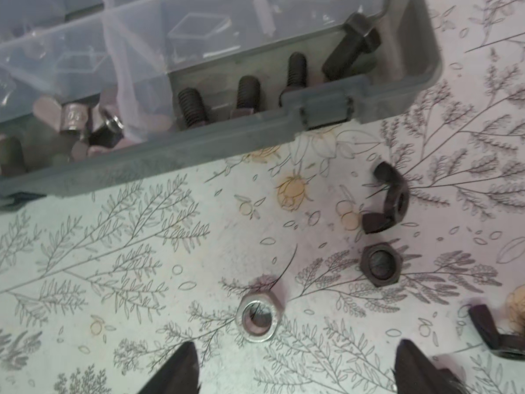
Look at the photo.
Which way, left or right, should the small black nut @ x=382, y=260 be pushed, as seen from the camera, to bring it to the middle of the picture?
left

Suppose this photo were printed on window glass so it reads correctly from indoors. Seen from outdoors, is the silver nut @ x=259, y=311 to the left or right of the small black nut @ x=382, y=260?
right

